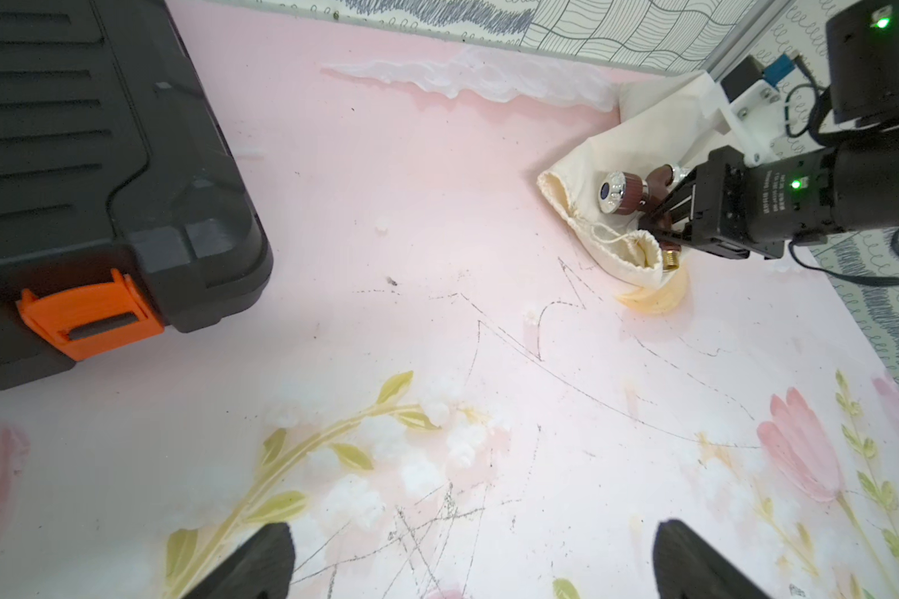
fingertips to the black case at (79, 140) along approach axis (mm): 120
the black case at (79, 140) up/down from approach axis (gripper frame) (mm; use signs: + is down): -80
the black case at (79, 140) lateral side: left
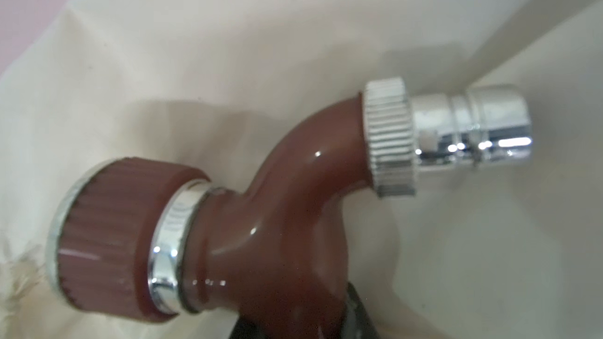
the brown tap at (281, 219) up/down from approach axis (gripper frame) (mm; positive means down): -38
